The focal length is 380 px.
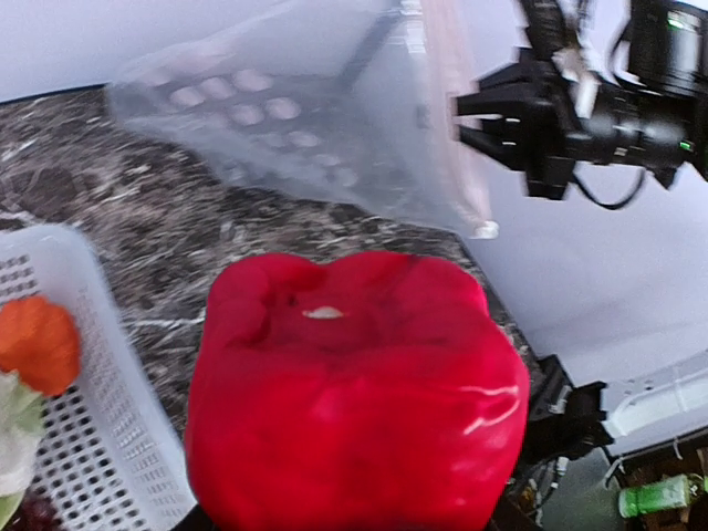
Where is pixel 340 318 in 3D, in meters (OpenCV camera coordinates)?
(-0.001, 0.011, 0.079)

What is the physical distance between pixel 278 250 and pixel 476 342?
1.290ft

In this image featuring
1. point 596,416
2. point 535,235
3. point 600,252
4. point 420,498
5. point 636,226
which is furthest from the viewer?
point 535,235

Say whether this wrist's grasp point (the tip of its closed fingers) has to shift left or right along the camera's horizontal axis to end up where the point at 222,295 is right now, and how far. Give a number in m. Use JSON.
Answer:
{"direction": "left", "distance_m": 0.030}

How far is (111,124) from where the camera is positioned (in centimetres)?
40.2

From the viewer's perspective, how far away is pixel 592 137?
19.8 centimetres

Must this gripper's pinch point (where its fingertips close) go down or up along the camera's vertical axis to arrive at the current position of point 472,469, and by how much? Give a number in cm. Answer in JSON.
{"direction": "up", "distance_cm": 2.1}

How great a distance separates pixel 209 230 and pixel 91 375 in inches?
8.25

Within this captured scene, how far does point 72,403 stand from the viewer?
0.829 feet

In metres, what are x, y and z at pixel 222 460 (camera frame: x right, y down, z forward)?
(-0.020, 0.032, 0.055)

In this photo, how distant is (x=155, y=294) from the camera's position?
341mm

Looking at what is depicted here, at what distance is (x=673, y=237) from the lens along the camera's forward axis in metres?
0.444

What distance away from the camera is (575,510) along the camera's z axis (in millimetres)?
465

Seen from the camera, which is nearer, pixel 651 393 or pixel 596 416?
pixel 651 393

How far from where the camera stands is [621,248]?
1.687 feet

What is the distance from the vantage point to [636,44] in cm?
16.7

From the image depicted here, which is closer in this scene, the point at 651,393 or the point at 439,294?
the point at 439,294

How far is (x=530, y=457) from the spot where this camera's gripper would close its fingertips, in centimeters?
49.4

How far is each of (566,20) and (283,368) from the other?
209mm

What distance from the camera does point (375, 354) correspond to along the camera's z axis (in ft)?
0.209

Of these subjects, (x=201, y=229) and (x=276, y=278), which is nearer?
(x=276, y=278)

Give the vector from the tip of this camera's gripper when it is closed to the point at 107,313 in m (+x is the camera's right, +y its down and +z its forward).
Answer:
(-0.157, -0.024, 0.121)

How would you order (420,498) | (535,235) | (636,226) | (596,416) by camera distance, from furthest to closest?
(535,235)
(636,226)
(596,416)
(420,498)

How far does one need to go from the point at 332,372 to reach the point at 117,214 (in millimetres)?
390

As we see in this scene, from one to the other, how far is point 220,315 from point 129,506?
0.286 m

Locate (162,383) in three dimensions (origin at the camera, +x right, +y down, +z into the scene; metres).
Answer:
(-0.164, 0.104, 0.304)

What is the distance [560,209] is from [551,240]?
0.191 ft
